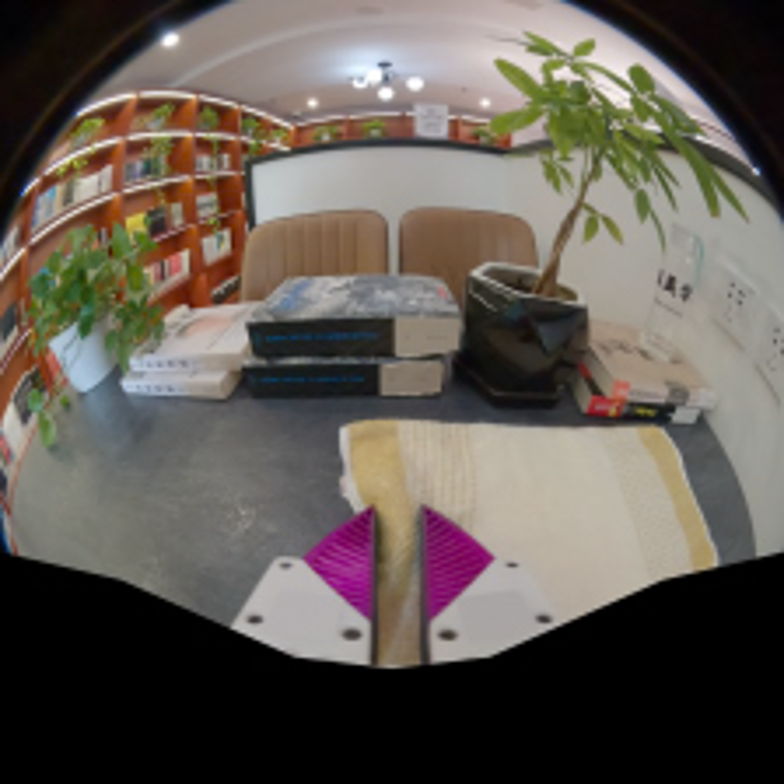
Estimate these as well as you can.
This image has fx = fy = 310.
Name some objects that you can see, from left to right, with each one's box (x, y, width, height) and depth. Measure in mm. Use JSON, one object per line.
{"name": "white book", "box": [122, 371, 120, 28], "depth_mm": 312}
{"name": "white book", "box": [130, 304, 129, 67], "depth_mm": 333}
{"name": "brown leather chair", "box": [242, 210, 146, 91], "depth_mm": 715}
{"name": "thick black book", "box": [242, 357, 206, 42], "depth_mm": 296}
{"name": "thick black book", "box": [248, 276, 214, 81], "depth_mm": 269}
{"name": "brown leather chair", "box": [399, 206, 140, 98], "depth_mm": 746}
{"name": "black plant pot", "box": [455, 262, 133, 144], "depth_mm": 251}

